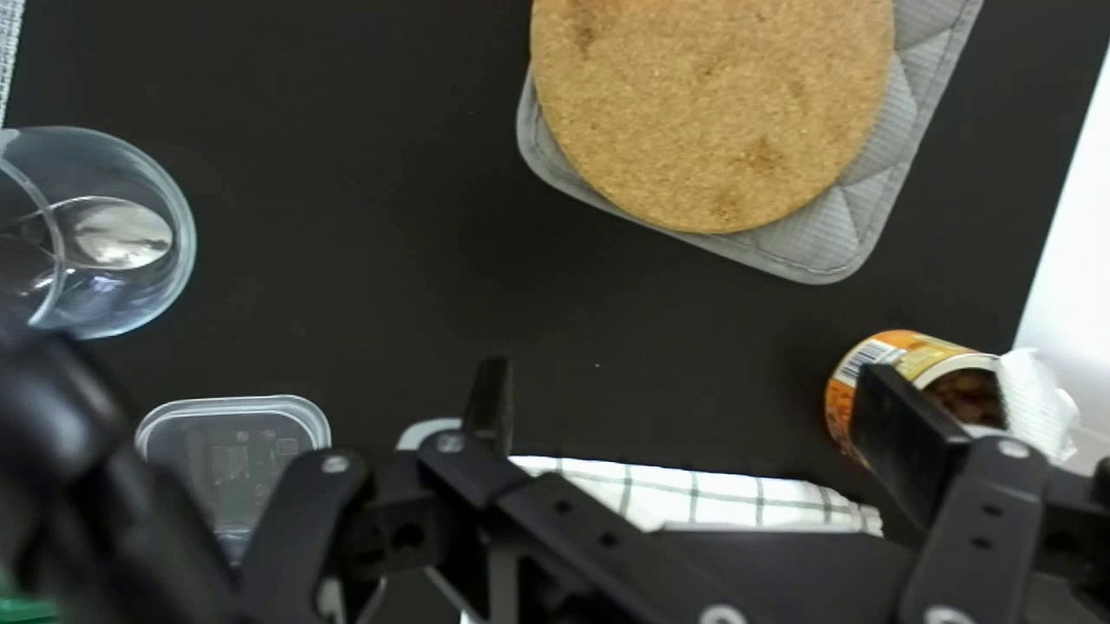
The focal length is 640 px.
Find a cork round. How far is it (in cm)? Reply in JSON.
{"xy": [711, 96], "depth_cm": 31.1}
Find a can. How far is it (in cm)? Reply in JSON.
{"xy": [919, 354], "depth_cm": 32.1}
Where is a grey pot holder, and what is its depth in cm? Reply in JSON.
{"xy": [811, 248], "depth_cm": 33.8}
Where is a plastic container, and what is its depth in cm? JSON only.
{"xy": [225, 440], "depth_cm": 33.5}
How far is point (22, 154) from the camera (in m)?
0.27
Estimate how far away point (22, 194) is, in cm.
27.5
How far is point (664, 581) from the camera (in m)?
0.07
